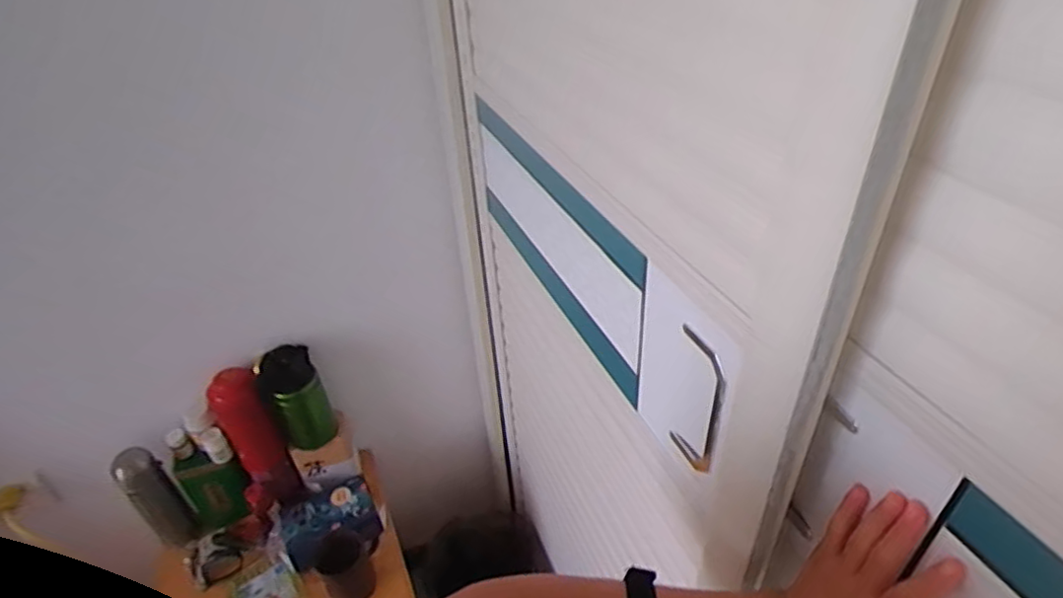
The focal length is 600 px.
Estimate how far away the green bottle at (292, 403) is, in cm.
110.0
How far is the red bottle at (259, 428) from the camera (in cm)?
110.5
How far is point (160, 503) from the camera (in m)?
1.052
